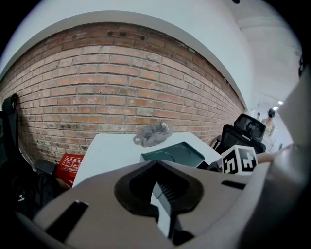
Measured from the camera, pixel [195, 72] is 47 centimetres away.
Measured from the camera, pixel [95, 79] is 30 centimetres away.
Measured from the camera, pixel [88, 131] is 40 centimetres away.
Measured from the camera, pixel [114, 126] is 45 centimetres away.
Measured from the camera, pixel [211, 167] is 19 centimetres away.
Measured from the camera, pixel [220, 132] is 105 centimetres away.
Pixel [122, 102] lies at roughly 41 centimetres from the camera.
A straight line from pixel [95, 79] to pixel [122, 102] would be 21 centimetres long.
